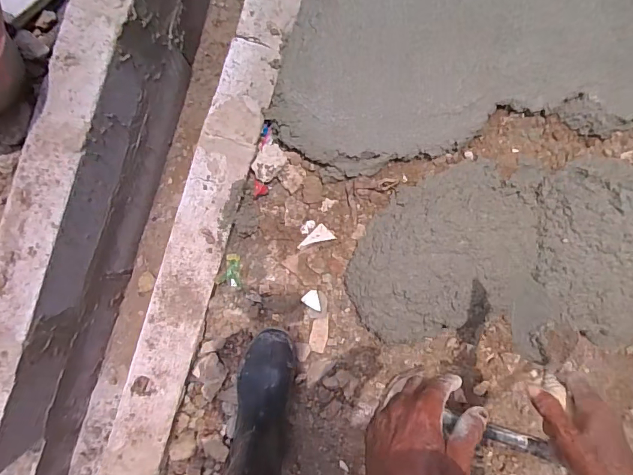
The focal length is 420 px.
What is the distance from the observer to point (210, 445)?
0.781m

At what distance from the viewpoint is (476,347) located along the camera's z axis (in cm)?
75.6

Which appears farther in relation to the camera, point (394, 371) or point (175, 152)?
point (175, 152)

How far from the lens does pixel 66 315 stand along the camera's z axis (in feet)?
2.860

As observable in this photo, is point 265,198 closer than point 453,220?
No

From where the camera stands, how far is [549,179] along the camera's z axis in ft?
2.420

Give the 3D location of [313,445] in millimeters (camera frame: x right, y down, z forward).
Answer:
(-6, 384, 775)

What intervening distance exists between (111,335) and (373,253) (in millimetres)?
819

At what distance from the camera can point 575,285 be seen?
2.333ft

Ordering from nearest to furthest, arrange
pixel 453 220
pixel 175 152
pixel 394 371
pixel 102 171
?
1. pixel 453 220
2. pixel 394 371
3. pixel 102 171
4. pixel 175 152

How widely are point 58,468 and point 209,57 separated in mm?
1154

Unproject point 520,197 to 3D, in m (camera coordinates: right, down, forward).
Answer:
(0.355, -0.069, 0.731)

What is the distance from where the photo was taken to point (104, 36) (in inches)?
29.64

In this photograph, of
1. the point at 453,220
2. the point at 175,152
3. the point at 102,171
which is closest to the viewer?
the point at 453,220

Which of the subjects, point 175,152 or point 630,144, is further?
point 175,152

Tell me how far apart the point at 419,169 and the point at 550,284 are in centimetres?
29.8

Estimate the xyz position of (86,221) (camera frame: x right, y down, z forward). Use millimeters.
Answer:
(-462, -33, 840)

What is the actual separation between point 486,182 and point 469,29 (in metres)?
0.272

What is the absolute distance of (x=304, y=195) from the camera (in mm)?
771

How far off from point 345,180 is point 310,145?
8.9 cm

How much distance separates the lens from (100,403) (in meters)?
1.166

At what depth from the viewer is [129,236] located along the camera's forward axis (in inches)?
42.52

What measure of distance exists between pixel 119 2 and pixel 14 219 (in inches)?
16.99
